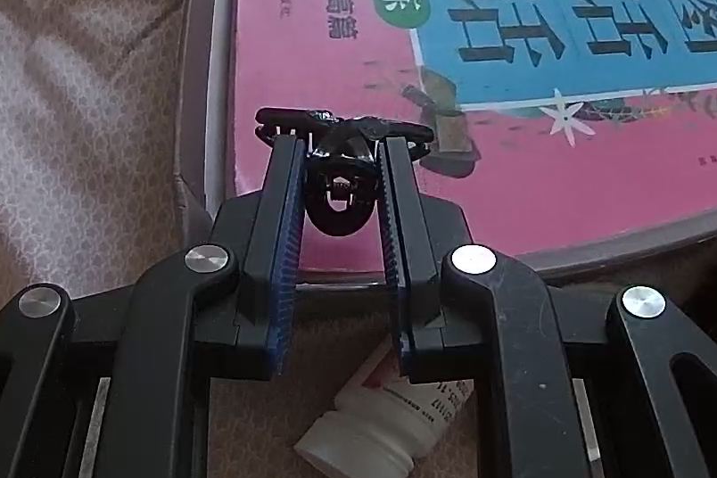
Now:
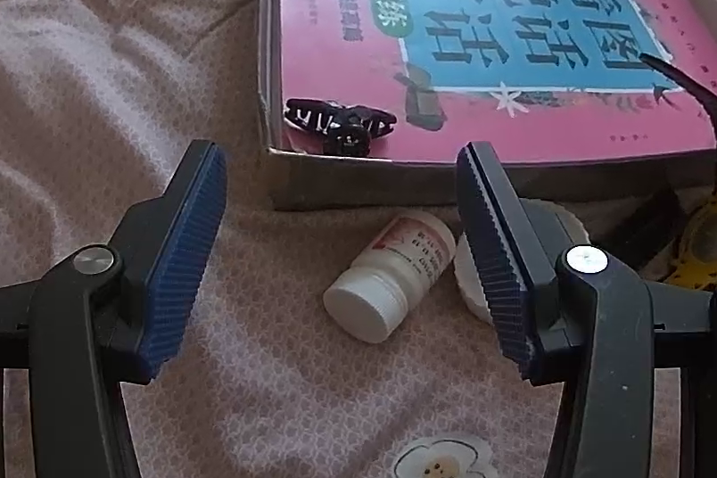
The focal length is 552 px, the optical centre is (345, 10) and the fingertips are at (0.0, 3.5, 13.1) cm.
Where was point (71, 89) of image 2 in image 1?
out of view
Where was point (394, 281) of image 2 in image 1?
[391, 438]
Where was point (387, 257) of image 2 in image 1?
[381, 403]
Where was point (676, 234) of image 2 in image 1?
out of view
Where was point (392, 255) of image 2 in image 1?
[389, 399]
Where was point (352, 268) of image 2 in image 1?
[332, 413]
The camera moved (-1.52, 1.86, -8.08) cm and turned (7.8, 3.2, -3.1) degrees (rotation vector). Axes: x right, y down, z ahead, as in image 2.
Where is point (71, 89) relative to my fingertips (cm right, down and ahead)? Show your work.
Match in image 1: out of view, so can't triangulate
Depth by eye: about 19.4 cm
Right of the camera: about -10.6 cm
Down from the camera: about 3.1 cm
From the fingertips = (right, down, depth) - fingertips = (-10.6, 3.1, 19.4) - (0.0, 3.5, 13.1) = (-10.6, -0.4, 6.3) cm
If I closed now, would that point be between the fingertips? no
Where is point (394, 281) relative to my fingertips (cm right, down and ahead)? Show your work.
Match in image 1: (391, 438)
Lens distortion: too large to triangulate
Depth by eye: about 16.0 cm
Right of the camera: about 1.5 cm
Down from the camera: about 8.6 cm
From the fingertips = (right, down, depth) - fingertips = (1.5, 8.6, 16.0) - (0.0, 3.5, 13.1) = (1.5, 5.1, 2.9) cm
If I closed now, would that point be between the fingertips? no
